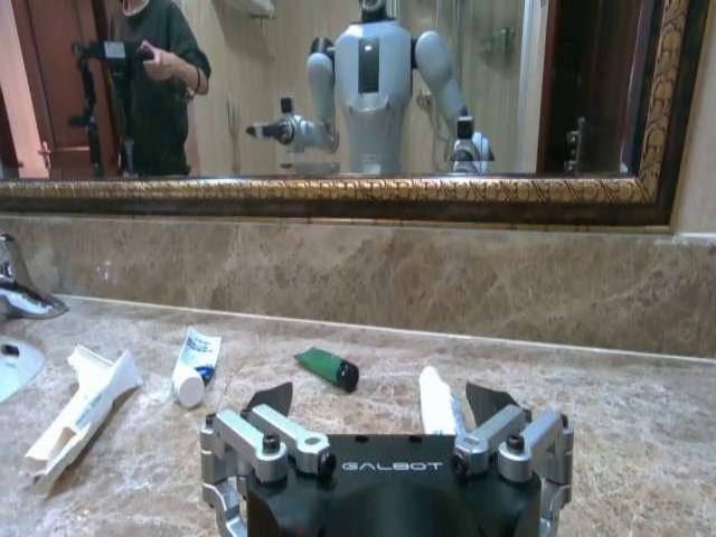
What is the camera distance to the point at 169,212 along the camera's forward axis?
0.64 meters

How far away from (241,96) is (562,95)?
2.08 metres

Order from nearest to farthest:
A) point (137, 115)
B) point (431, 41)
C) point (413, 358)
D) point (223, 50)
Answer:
point (413, 358) < point (431, 41) < point (137, 115) < point (223, 50)

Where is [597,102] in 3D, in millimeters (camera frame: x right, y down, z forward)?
(765, -427, 1174)

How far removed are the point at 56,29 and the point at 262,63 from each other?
3.996 ft

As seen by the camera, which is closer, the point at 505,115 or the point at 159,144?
the point at 159,144

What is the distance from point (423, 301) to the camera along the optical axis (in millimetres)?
549

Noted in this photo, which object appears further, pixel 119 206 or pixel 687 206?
pixel 119 206

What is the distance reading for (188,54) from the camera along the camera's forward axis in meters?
1.60

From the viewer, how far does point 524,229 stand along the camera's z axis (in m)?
0.49

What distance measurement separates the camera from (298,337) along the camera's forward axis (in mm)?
563

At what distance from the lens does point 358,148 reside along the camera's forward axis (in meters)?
1.30

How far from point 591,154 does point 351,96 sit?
0.84 metres

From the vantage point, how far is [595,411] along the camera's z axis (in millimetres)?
401

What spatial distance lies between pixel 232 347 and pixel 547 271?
45.6 cm

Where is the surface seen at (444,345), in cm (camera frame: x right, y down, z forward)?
(12.0, 7.3, 52.8)

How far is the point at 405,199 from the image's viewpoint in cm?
52.3

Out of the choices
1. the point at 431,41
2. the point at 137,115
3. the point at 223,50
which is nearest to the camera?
the point at 431,41

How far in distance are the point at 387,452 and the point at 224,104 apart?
2679 mm

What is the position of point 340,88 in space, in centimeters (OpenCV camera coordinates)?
(-7.6, -50.9, 130.9)

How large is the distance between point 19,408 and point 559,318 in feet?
2.27

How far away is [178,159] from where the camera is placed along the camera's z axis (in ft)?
5.51

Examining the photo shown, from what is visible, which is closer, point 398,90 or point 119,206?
point 119,206
